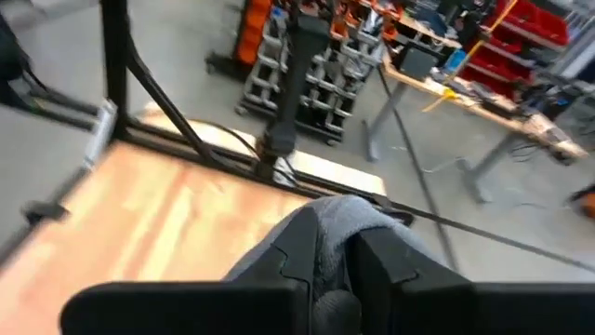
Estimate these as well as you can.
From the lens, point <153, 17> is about 302 cm away.
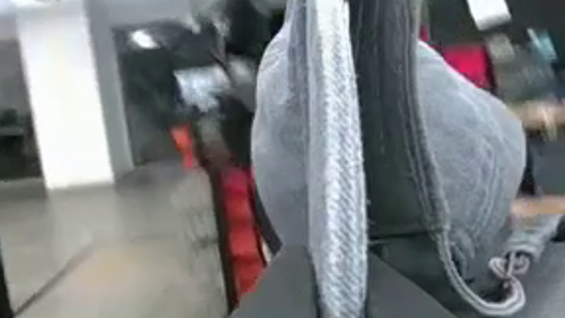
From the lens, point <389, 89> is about 12 cm away.
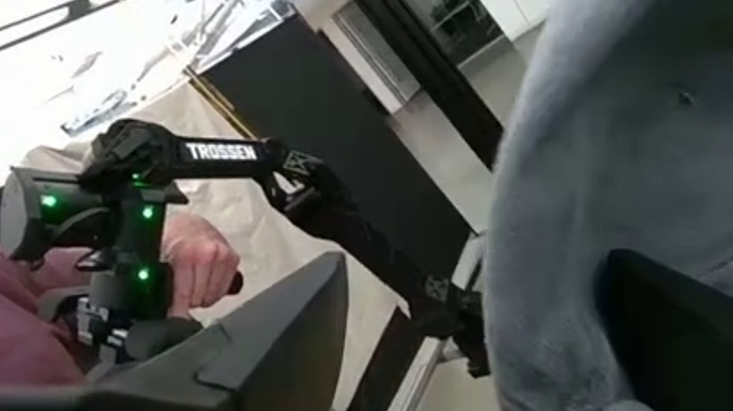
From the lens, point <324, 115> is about 293 cm away.
